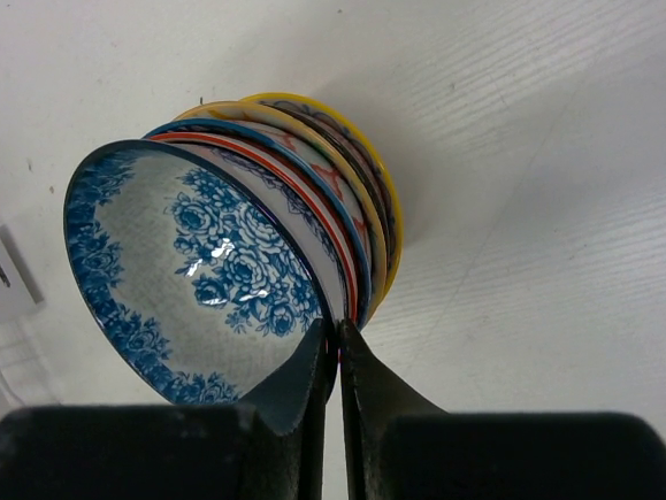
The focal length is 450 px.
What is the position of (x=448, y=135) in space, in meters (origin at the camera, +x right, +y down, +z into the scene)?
(0.058, -0.058, 0.228)

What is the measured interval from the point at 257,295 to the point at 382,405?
129 mm

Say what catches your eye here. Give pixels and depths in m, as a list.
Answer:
- top bowl (198, 269): 0.202 m

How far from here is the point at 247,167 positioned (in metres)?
0.14

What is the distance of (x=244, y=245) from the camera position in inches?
7.65

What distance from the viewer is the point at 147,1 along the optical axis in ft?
0.91

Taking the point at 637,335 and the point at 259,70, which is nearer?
the point at 637,335

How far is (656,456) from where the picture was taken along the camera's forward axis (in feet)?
0.10

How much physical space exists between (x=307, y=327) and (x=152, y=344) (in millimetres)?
68

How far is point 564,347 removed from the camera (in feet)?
0.77

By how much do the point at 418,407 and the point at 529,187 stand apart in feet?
0.56

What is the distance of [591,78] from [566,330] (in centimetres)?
12.2

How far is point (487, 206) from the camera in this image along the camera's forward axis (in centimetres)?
23.0

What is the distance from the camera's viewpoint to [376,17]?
0.741ft

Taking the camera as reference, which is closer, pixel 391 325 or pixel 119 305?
pixel 119 305

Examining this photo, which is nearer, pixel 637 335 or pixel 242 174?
pixel 242 174

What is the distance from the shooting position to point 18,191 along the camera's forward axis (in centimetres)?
37.8

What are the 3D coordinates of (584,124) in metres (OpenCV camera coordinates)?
(0.114, -0.056, 0.202)
